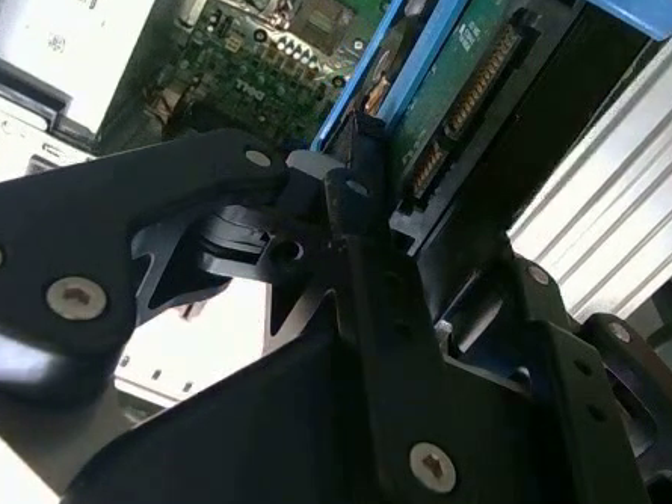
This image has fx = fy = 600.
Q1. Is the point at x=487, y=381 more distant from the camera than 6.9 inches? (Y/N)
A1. N

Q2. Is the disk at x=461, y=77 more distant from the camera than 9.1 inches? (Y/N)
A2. N

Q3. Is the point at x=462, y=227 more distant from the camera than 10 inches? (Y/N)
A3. N

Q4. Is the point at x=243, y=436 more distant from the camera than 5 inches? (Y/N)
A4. N

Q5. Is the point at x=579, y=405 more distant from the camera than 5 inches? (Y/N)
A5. N

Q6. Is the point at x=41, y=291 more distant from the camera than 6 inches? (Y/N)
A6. N

